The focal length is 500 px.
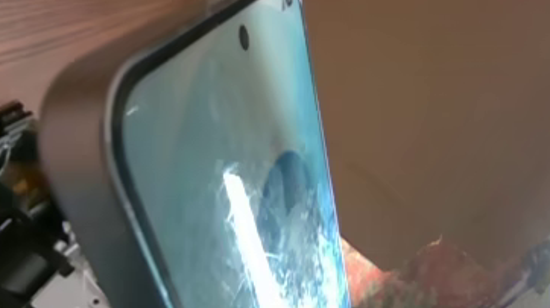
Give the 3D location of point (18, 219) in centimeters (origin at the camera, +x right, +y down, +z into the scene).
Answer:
(-23.1, 6.0, 46.3)

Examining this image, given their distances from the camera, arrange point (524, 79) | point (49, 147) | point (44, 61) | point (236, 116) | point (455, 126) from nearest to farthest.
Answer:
point (49, 147) < point (236, 116) < point (44, 61) < point (524, 79) < point (455, 126)

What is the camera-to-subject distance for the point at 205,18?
0.070 meters

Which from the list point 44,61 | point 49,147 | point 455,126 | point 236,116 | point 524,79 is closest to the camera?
point 49,147

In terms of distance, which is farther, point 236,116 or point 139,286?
point 236,116

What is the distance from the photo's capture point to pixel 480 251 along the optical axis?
3.111 ft

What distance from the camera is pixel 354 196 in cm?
95.7

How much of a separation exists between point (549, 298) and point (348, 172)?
7.547 feet

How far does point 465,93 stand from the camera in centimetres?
81.9

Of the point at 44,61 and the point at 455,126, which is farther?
the point at 455,126

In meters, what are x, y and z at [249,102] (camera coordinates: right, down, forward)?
(-0.004, -0.008, 0.083)

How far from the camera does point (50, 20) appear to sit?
1.565 feet

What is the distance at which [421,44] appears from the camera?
79.7 cm

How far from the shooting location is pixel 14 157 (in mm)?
563

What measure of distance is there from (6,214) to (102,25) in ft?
0.809

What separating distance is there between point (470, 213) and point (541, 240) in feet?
0.499

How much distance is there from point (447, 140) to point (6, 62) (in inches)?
26.57

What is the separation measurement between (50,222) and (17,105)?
16.4 cm

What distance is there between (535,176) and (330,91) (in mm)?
404

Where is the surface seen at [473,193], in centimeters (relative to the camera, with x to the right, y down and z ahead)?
(37.4, 7.4, 89.8)

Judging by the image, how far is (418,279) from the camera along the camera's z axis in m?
2.629

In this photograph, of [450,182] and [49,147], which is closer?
[49,147]

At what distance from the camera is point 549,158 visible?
0.838 meters
